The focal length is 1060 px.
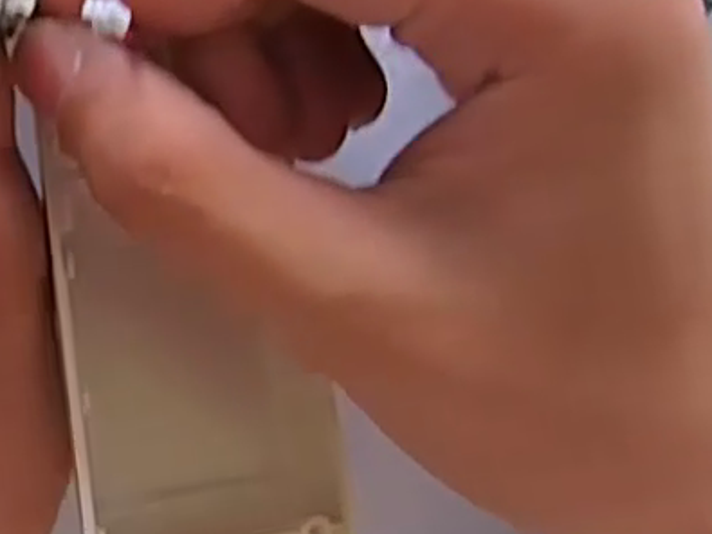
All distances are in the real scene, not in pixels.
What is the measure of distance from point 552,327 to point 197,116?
0.174 feet

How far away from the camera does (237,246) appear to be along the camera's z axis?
0.440 feet

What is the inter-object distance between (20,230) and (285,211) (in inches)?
1.68

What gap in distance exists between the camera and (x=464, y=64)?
0.14m

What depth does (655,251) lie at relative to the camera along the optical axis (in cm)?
13.7

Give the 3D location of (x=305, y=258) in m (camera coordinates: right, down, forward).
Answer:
(-0.007, -0.001, 0.136)

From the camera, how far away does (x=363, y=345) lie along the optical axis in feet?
0.46

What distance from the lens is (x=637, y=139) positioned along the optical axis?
13.2 cm

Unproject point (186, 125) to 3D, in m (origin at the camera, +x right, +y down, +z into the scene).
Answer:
(-0.022, -0.018, 0.135)

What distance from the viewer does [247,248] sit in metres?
0.13

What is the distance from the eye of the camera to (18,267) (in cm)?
15.1

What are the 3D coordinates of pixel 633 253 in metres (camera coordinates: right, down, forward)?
(0.034, -0.002, 0.137)

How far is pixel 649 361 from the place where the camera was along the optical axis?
0.471ft

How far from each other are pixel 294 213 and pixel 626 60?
0.04 metres

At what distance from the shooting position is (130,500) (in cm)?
16.4
